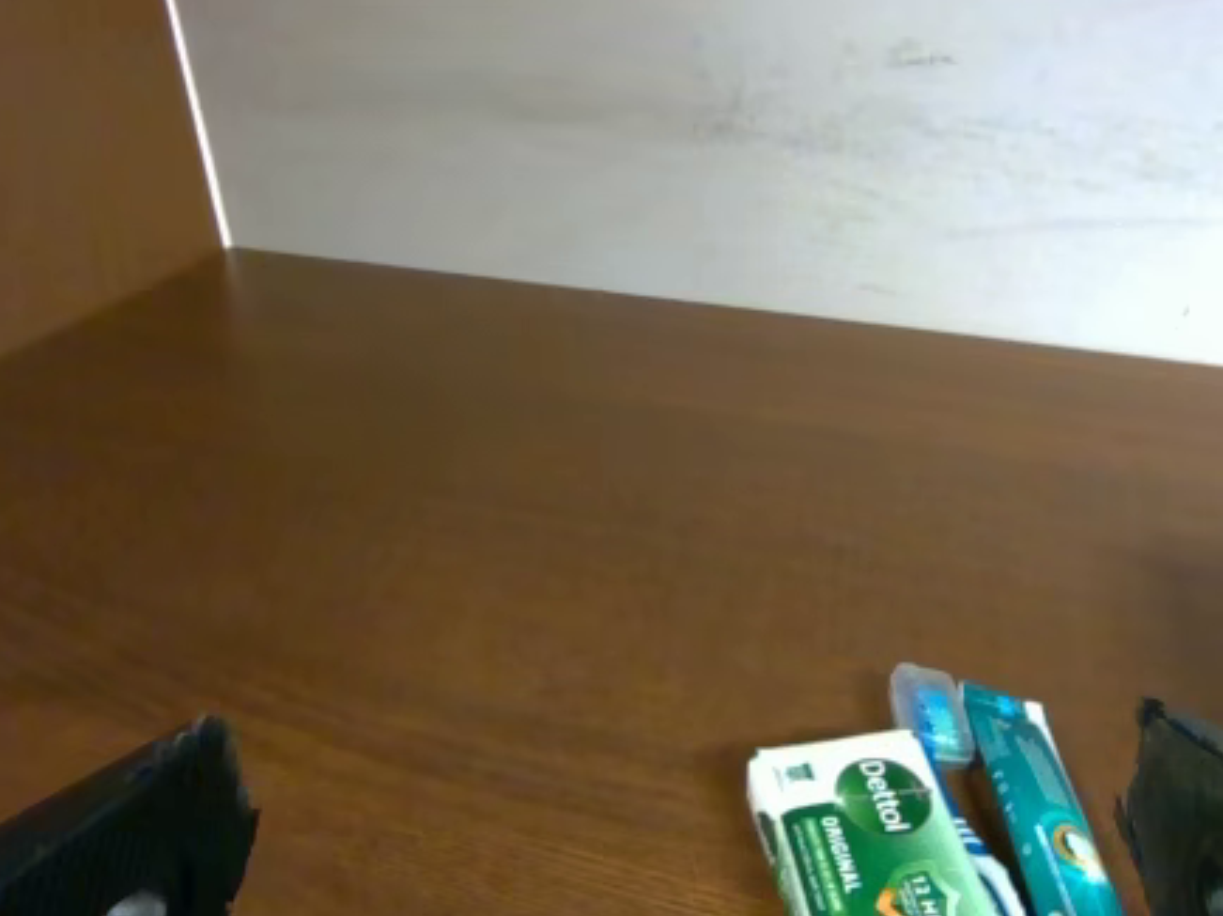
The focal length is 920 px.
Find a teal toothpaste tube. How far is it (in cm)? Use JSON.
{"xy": [1072, 892], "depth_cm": 25.0}
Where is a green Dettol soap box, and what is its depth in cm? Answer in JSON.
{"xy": [877, 883], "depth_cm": 24.0}
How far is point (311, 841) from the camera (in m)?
0.283
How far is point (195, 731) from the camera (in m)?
0.088
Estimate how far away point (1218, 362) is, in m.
0.583
